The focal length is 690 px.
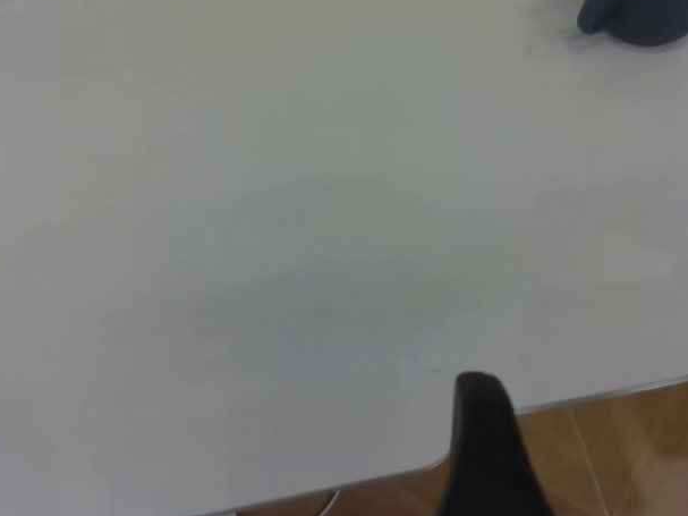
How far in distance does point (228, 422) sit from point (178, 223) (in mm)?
163

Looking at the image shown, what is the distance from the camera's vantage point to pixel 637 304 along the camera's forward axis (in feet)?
1.66

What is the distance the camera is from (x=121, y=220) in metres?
0.55

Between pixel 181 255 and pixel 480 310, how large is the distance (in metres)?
0.23

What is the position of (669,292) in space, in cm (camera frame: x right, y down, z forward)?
(23.8, 2.5, 50.8)

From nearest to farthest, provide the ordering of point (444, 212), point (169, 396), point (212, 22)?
point (169, 396) < point (444, 212) < point (212, 22)

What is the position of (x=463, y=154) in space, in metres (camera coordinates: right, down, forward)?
(0.097, -0.084, 0.565)

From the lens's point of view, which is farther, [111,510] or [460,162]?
[460,162]

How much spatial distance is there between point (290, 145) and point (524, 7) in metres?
0.25

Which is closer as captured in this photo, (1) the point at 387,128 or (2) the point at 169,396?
(2) the point at 169,396

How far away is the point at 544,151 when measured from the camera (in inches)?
22.20

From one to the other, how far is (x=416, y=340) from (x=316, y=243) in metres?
0.11

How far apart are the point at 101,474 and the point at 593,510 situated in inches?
46.04

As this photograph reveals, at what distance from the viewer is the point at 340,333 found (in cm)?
50.3

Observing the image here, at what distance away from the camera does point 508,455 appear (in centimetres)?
9.6

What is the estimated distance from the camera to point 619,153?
0.56 m

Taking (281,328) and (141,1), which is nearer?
(281,328)

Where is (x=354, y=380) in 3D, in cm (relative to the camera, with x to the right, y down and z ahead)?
(0.7, 8.6, 48.8)

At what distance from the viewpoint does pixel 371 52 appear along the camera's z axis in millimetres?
614

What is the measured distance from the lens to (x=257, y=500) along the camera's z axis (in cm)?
45.7

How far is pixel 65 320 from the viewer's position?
515 millimetres

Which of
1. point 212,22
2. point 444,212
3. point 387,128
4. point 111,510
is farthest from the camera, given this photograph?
point 212,22

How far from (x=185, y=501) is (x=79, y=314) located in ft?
0.52
